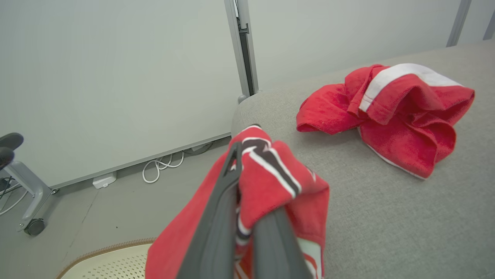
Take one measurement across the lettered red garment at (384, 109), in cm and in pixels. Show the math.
True size ≈ 10.7 cm
Edge pixels: (370, 147), (402, 64)
Size in the image = √((402 - 370)² + (147 - 64)²) = 89 px
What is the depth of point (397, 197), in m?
0.206
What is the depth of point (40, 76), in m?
0.585
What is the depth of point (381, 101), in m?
0.207
